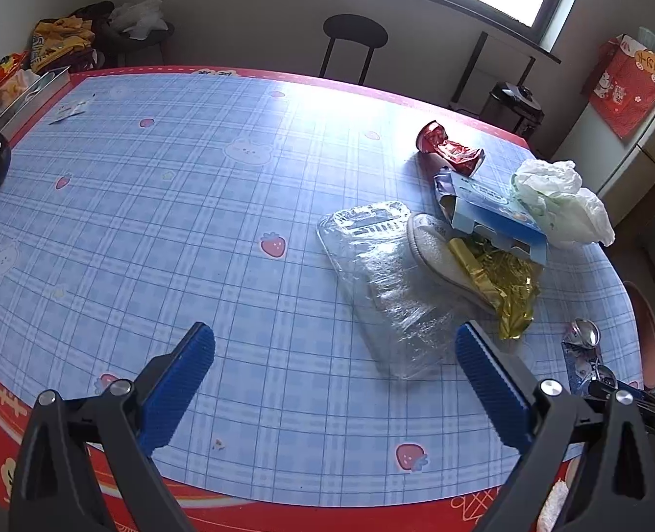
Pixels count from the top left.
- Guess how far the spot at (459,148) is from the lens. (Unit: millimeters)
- 407 millimeters or so.
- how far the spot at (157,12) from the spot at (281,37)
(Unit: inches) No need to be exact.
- roughly 22 inches
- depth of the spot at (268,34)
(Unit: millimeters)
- Maybe 975 millimeters.
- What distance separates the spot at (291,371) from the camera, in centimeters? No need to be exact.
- 24 centimeters.
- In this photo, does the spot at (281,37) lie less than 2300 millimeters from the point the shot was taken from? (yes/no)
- yes
